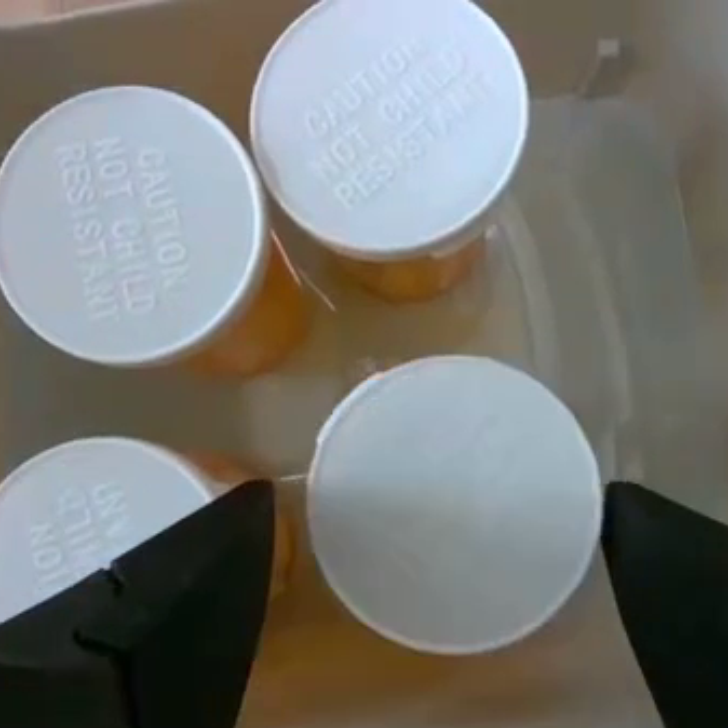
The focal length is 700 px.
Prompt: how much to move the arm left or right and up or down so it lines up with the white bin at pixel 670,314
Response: 0.057 m to the right, 0.016 m up.

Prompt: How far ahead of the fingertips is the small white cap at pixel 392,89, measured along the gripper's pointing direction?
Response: 0.018 m.

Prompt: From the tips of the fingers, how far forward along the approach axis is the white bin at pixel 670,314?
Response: 0.067 m.

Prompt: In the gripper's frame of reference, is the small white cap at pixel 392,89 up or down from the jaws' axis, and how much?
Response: 0.063 m up.

